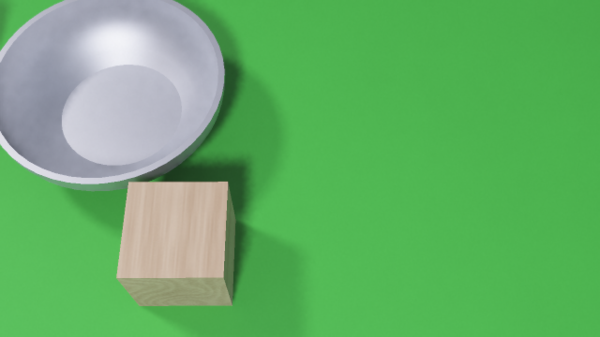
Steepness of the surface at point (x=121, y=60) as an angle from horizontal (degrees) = 30
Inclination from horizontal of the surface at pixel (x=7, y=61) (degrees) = 84
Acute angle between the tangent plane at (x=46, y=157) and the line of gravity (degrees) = 47
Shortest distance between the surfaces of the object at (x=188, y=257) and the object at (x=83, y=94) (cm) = 0.5
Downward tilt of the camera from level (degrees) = 63
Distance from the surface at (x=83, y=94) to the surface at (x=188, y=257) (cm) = 12.4
